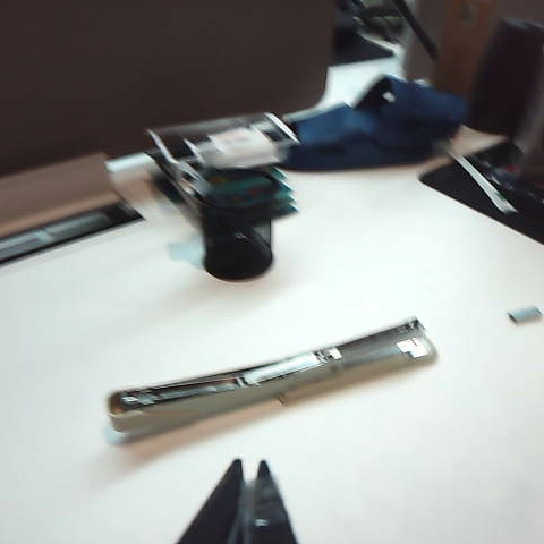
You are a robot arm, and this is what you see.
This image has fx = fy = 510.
Is the fingertip distance to the stapler shorter than 700 mm?

Yep

